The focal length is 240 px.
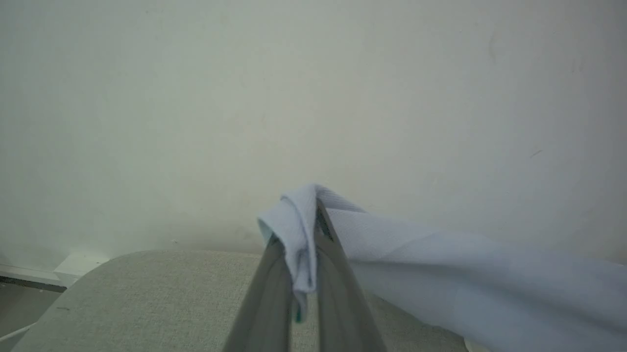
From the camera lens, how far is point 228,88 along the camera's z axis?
0.956 feet

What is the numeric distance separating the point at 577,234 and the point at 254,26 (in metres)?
0.541

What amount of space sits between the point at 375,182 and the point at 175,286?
0.888 feet

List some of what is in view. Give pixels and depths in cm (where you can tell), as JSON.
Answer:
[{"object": "pale wall", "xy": [244, 98], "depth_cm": 29.5}, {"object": "white ledge", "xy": [73, 264]}]

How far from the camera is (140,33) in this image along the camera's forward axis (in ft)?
0.873

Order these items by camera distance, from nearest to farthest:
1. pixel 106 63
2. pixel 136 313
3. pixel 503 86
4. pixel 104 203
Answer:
pixel 136 313 → pixel 503 86 → pixel 106 63 → pixel 104 203

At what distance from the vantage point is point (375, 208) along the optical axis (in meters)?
0.368

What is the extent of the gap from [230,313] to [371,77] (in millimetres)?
279

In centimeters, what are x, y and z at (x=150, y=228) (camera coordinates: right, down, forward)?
(-31.2, 11.0, 46.4)

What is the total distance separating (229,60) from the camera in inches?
10.73

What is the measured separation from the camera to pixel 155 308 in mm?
224

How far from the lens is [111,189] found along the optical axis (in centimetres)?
41.9

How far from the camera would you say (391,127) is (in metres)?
0.294

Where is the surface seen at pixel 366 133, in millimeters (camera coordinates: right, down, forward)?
(68, -47, 302)

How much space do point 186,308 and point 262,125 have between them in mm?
216

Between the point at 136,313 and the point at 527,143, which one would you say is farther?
the point at 527,143

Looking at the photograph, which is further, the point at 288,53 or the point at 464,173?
the point at 464,173

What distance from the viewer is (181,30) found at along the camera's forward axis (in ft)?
0.852
